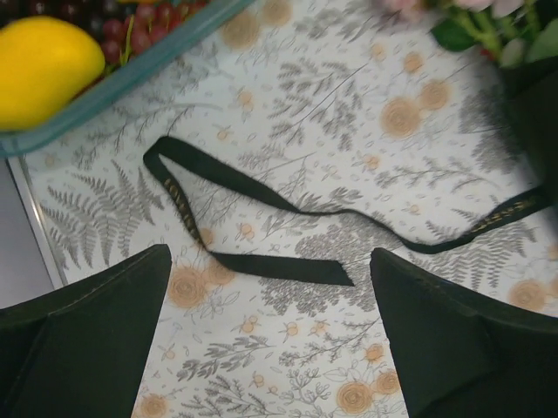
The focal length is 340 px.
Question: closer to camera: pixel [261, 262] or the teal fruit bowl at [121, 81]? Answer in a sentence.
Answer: Between pixel [261, 262] and the teal fruit bowl at [121, 81], the one that comes first in depth is the teal fruit bowl at [121, 81].

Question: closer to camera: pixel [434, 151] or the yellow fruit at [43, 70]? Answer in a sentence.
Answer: Between pixel [434, 151] and the yellow fruit at [43, 70], the one that comes first in depth is the yellow fruit at [43, 70].

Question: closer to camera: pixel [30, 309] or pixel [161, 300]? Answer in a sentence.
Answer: Between pixel [30, 309] and pixel [161, 300], the one that comes first in depth is pixel [30, 309].

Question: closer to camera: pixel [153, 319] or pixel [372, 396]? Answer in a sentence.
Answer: Between pixel [153, 319] and pixel [372, 396], the one that comes first in depth is pixel [153, 319].

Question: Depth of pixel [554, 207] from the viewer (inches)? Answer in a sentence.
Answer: From the viewpoint of this photo, pixel [554, 207] is 13.3 in away.

